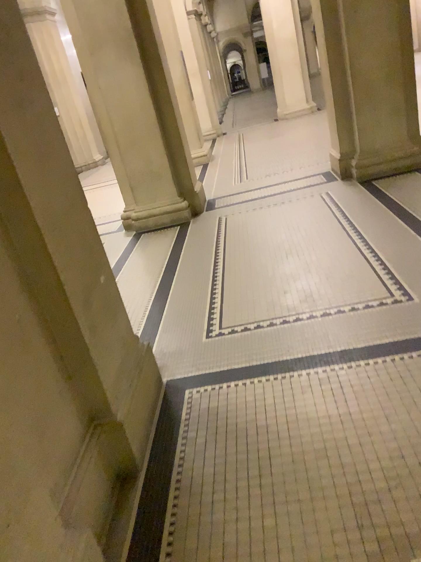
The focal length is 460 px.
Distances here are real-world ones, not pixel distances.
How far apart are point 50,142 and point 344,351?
5.53ft

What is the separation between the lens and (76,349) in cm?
175

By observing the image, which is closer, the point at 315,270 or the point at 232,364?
the point at 232,364

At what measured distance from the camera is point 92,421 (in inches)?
73.7

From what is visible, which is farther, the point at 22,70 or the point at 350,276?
the point at 350,276

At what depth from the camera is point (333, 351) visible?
2.39 metres

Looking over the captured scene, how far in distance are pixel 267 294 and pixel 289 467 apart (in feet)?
5.01

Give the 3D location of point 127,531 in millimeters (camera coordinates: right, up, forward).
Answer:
(-294, -914, 1659)

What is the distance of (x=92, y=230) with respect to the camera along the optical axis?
208 cm

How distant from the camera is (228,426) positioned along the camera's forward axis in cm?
205

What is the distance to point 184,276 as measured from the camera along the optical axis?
12.6ft

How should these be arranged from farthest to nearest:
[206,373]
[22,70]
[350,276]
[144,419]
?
[350,276]
[206,373]
[144,419]
[22,70]

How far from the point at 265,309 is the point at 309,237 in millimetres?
1270

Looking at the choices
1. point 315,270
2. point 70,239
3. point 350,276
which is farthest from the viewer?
point 315,270

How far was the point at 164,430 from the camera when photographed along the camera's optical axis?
2.13 m

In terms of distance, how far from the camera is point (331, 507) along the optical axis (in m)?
1.56

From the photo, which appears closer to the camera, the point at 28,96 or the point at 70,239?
the point at 28,96

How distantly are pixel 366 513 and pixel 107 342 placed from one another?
1.19 m

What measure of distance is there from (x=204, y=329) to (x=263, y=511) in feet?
4.63

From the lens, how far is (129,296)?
3672 millimetres

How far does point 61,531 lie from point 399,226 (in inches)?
129

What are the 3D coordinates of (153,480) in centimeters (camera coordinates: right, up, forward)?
(-22, -83, 187)

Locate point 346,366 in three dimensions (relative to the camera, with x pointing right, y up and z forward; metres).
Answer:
(0.66, -0.44, 2.25)
